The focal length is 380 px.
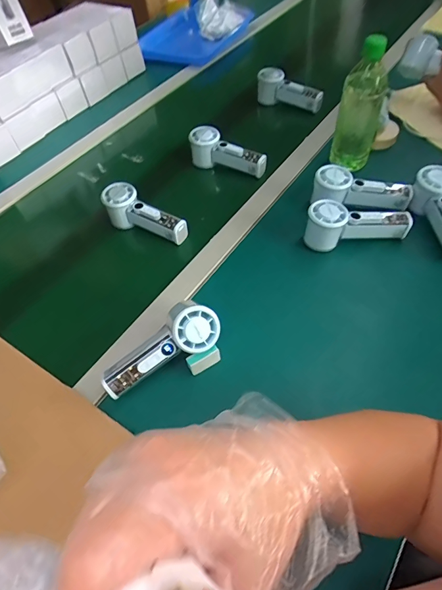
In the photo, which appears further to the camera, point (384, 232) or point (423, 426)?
point (384, 232)

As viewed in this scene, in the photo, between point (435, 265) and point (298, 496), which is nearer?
point (298, 496)

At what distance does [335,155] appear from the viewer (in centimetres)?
66.8

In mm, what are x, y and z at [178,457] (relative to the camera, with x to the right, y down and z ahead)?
(-18, 69, 160)

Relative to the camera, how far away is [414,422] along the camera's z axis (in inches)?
12.68

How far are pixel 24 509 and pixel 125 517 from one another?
32.6 cm

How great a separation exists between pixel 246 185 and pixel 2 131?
51.8 cm

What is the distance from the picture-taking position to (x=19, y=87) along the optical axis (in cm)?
77.7

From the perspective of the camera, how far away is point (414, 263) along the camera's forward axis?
1.852ft

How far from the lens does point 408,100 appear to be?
837 millimetres

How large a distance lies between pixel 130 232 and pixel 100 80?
0.502 metres

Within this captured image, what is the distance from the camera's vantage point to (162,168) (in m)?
0.756

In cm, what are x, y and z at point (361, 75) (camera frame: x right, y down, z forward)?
(20.8, -32.5, 55.5)

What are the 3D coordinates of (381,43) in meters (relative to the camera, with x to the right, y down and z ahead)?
(0.219, -0.341, 0.511)

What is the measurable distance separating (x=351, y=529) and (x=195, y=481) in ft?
0.290

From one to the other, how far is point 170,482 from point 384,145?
31.37 inches

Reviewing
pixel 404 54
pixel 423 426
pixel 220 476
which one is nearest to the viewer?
pixel 220 476

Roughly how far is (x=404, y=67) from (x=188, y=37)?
2.374ft

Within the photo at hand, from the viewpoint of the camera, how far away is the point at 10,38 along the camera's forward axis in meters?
0.782

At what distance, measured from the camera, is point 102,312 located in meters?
0.594

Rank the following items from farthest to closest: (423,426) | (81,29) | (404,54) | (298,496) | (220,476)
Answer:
(81,29), (404,54), (423,426), (298,496), (220,476)

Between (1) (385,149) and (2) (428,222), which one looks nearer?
(2) (428,222)

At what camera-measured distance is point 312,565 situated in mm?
172
